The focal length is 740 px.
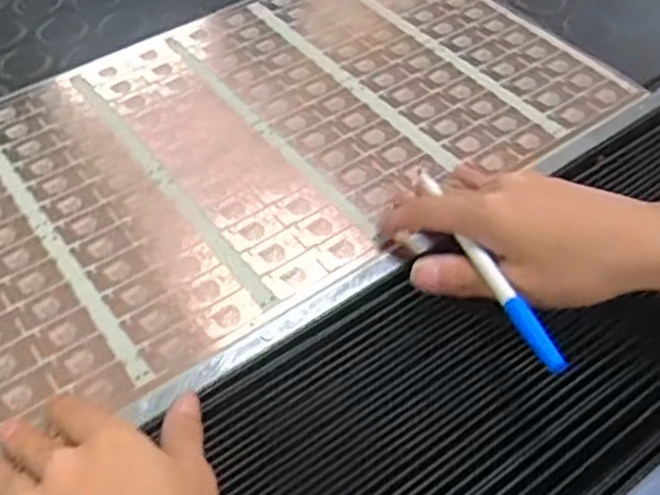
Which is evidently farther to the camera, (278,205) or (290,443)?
(278,205)

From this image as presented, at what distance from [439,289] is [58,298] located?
229 millimetres

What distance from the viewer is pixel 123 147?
0.54 meters

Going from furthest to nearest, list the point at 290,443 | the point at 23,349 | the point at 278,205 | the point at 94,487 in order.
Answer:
1. the point at 278,205
2. the point at 23,349
3. the point at 290,443
4. the point at 94,487

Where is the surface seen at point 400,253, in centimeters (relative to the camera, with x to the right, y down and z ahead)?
(4.6, 0.4, 47.9)

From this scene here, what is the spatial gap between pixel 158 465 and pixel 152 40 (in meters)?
0.40

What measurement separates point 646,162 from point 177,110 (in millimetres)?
344

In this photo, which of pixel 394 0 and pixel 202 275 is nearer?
pixel 202 275

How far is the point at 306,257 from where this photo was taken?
0.47m

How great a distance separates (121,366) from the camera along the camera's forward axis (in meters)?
0.42

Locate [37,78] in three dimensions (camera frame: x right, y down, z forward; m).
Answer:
(-0.235, -0.135, 0.598)

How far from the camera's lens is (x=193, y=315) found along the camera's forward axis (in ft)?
1.45

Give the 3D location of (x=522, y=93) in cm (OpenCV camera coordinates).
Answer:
(14.7, -11.8, 56.9)

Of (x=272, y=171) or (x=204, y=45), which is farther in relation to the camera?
(x=204, y=45)

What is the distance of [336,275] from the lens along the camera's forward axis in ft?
1.49

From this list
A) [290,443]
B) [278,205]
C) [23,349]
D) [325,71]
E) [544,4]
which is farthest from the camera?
[544,4]

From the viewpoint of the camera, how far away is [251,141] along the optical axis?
1.772 feet

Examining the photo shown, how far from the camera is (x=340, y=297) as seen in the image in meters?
0.44

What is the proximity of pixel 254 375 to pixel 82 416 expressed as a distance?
95 millimetres

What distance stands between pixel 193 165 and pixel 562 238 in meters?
0.26

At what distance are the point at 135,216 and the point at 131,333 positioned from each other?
9.3 cm

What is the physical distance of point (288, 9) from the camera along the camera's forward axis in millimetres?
644

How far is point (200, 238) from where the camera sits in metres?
0.48
